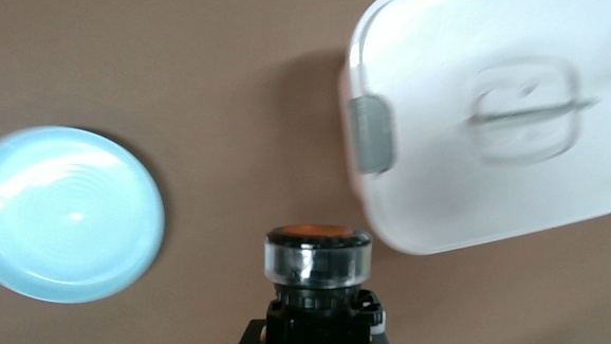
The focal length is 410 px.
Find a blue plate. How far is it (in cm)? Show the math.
Pixel: (82, 214)
Edge pixels: (81, 130), (81, 301)
Span in pixels = 301 - 130 = 171 px
True span ≈ 18.3 cm
Distance from the camera = focal length * true span / span in pixels = 410 * 18.3 / 171 = 43.9 cm
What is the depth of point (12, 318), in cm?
44.1
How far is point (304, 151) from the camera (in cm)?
49.4
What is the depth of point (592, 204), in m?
0.43
